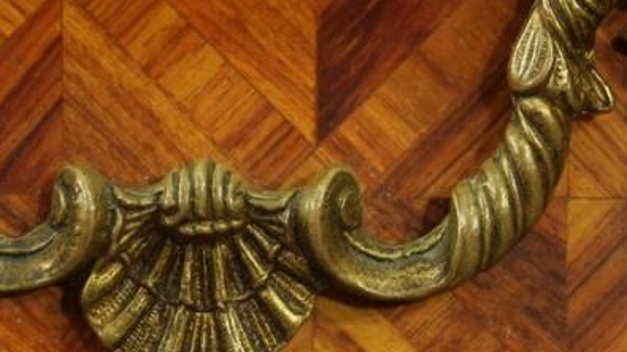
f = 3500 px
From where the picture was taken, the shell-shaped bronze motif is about 0.389 m away.
